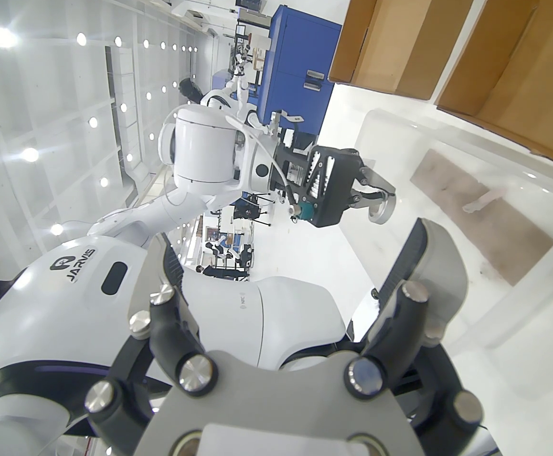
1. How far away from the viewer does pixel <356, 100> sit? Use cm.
roughly 55.1 centimetres
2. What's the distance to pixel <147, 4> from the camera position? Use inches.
roughly 186.5 inches
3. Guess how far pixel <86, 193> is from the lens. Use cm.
roughly 434.3 centimetres
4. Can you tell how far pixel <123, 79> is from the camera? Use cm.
roughly 464.1 centimetres
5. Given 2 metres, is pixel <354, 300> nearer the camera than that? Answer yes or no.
yes
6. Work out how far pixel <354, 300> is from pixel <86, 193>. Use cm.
roughly 525.1 centimetres
